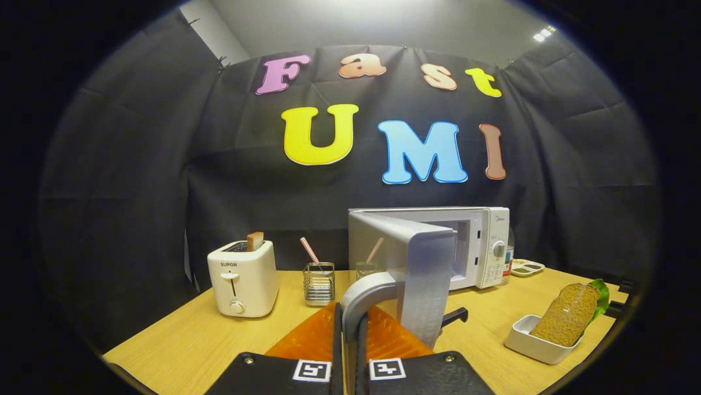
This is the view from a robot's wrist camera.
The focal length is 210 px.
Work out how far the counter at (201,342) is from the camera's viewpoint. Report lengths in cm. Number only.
21.1
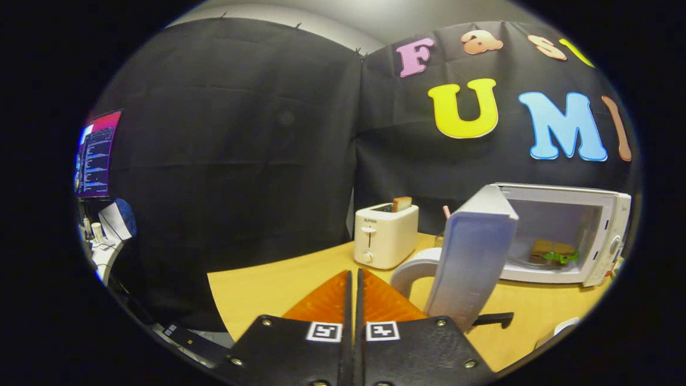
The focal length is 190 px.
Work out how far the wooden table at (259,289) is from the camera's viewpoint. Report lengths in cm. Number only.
34.5
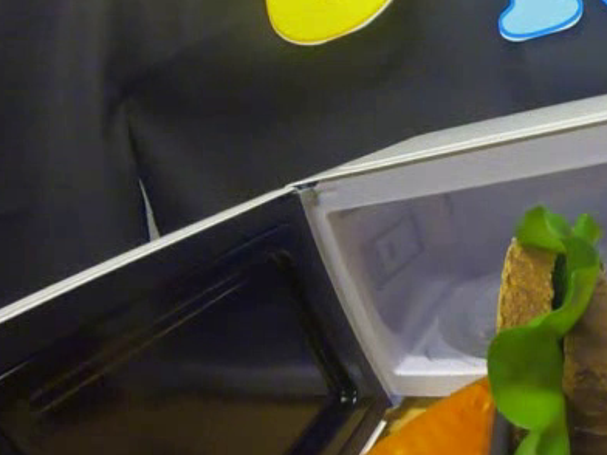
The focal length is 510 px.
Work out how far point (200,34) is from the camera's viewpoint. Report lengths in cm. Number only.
90.1
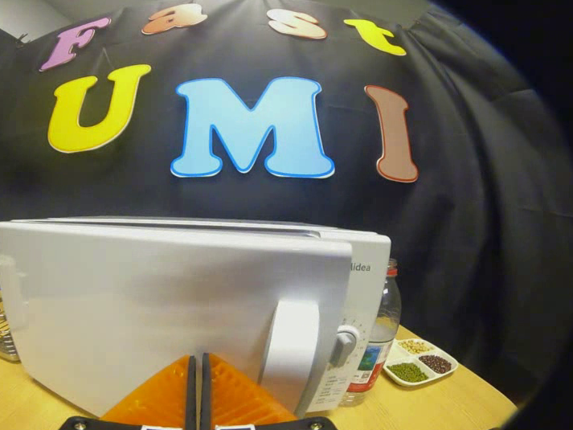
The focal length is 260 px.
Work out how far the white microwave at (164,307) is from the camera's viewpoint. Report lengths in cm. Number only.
12.1
